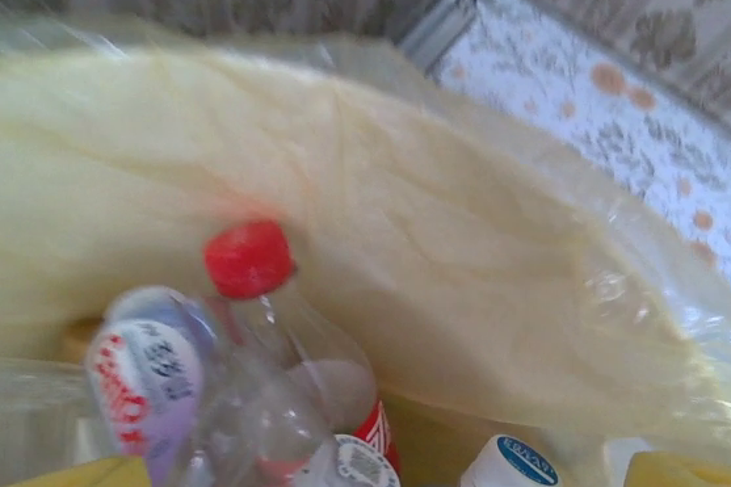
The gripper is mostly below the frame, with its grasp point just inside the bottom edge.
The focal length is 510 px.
> Say how far the tool tip is from the bin liner at (x=412, y=238).
~89 mm
